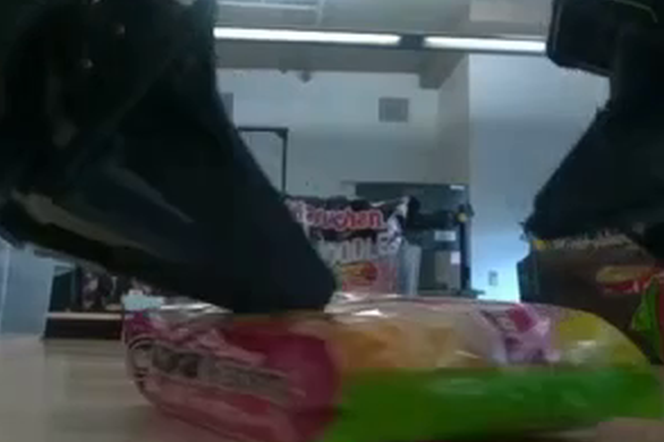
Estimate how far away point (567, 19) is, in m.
0.341
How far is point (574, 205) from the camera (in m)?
0.278
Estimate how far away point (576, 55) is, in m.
0.353
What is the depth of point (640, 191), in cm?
29.7
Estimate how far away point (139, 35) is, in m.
0.152
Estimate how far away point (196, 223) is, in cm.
17.0
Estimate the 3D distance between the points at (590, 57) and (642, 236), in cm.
9.4
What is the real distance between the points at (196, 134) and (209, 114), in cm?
0.6
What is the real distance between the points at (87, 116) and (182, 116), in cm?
3.1
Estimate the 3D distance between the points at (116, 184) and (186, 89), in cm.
2.7
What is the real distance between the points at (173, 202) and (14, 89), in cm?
6.7
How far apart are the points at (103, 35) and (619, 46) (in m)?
0.225
